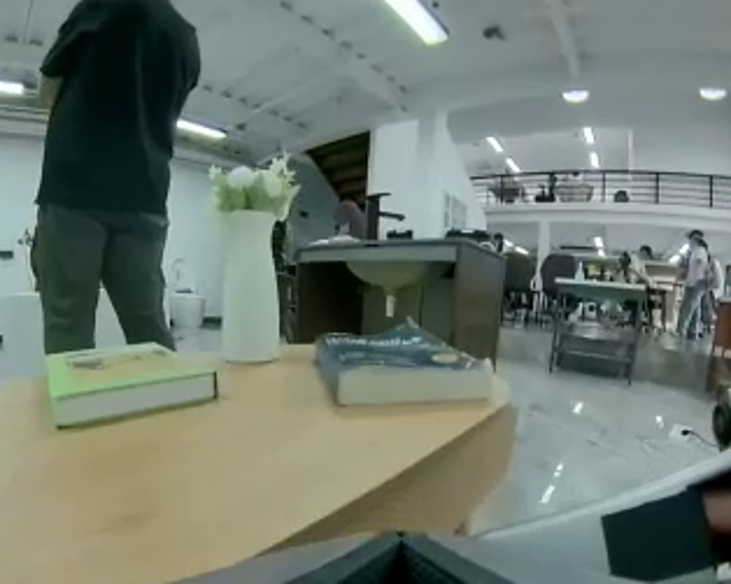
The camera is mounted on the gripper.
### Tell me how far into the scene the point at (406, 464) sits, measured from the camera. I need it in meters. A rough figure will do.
0.22 m or so.

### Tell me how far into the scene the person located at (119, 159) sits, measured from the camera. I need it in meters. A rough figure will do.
0.82 m or so.

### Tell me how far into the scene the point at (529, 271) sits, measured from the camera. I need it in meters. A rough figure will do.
3.56 m or so.

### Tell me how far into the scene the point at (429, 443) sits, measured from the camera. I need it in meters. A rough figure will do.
0.25 m or so.

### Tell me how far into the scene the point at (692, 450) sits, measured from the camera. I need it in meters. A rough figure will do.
1.03 m or so.

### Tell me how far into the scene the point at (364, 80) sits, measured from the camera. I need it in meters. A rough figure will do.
3.39 m or so.

